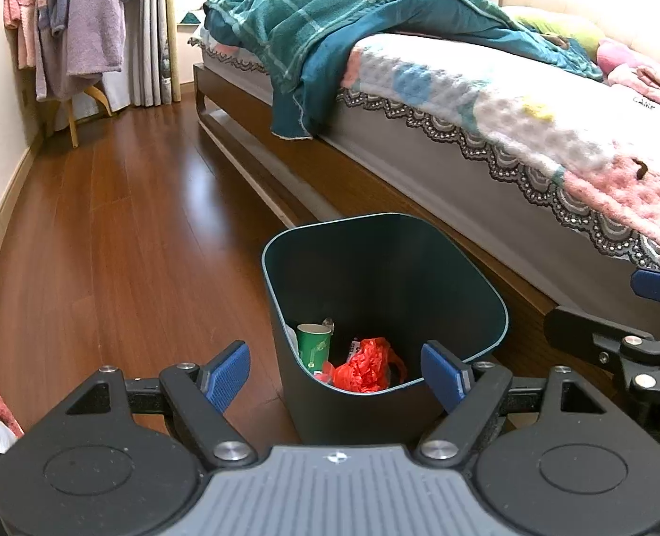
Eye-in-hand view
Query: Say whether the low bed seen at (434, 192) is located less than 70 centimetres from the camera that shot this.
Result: Yes.
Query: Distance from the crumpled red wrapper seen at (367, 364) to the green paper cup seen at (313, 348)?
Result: 7.4 centimetres.
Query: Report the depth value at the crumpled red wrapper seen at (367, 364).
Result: 42.0 centimetres.
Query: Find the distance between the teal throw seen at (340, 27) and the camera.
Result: 47.7 centimetres.
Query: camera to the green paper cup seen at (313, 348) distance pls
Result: 45.0 centimetres.
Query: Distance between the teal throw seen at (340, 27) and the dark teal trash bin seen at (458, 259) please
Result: 41.1 centimetres.
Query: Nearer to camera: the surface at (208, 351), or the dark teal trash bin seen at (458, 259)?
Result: The dark teal trash bin seen at (458, 259).
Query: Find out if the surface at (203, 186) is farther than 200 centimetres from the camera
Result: No.
